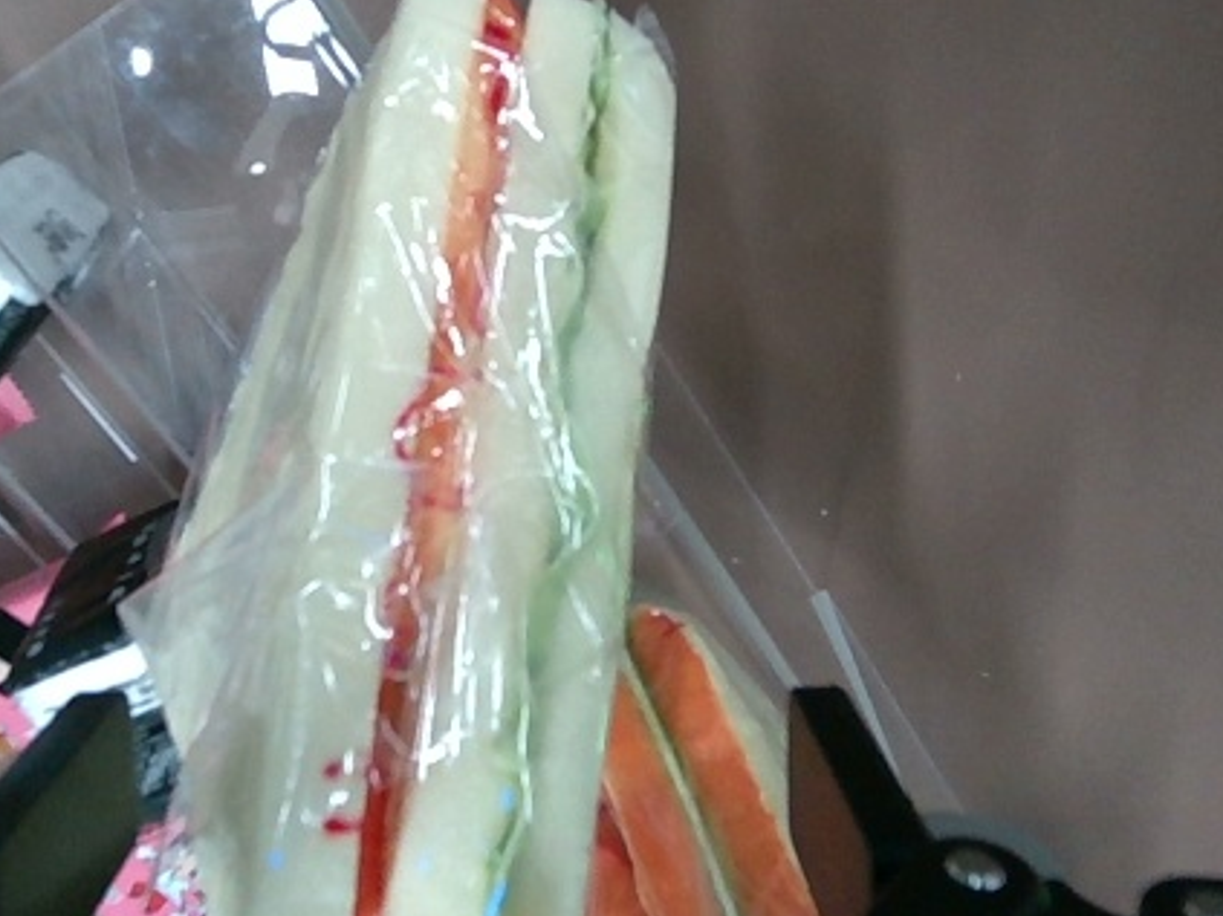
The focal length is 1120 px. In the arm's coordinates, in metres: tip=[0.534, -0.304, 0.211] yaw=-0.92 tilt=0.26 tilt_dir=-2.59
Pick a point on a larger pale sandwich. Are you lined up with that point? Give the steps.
Larger pale sandwich: at (443, 547)
Going straight down, the gripper lands at: (472, 698)
Offset right in the picture ≈ -0.002 m
Offset up in the picture ≈ 0.028 m
Picture right, in the arm's axes = (cos(yaw), sin(yaw)) = (cos(-0.92), sin(-0.92)) = (0.606, -0.796)
Picture up, in the arm's axes = (-sin(yaw), cos(yaw)) = (0.796, 0.606)
Move = offset right · picture right + offset up · picture up = -0.002 · (0.606, -0.796) + 0.028 · (0.796, 0.606) = (0.021, 0.019) m
Goal = tip + move = (0.534, -0.304) + (0.021, 0.019) = (0.555, -0.285) m
Length of the move = √(0.021² + 0.019²) = 0.028 m
Lined up (within 0.02 m)? 0.028 ≥ 0.02, so no
